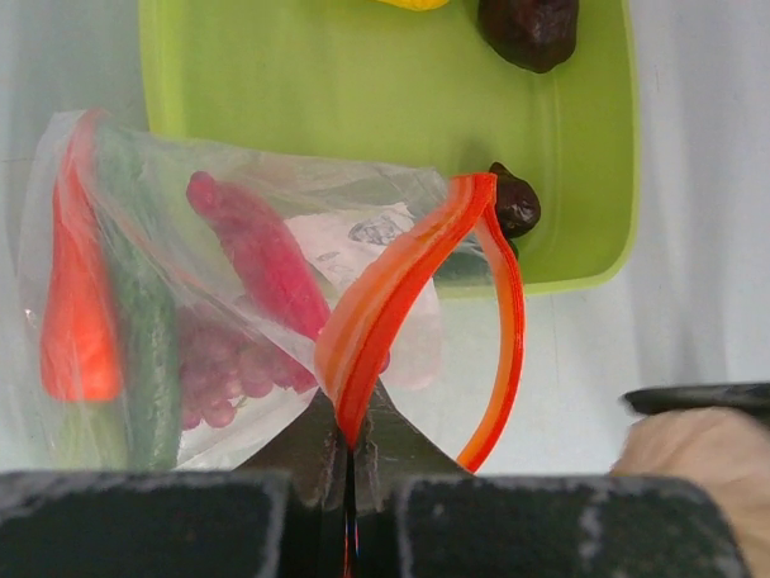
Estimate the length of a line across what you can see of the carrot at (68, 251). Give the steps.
Actual span ≈ 12.1 cm
Edge pixels: (60, 167), (84, 400)
Apparent span = sqrt((84 - 60)^2 + (400 - 167)^2) = 234 px
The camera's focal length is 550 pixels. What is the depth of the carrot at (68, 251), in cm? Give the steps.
Depth = focal length * actual span / apparent span = 550 * 12.1 / 234 = 28.4 cm
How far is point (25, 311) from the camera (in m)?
0.30
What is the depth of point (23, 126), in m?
0.30
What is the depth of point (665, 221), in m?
0.56
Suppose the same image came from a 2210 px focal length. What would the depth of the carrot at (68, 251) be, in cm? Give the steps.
Depth = focal length * actual span / apparent span = 2210 * 12.1 / 234 = 114.3 cm
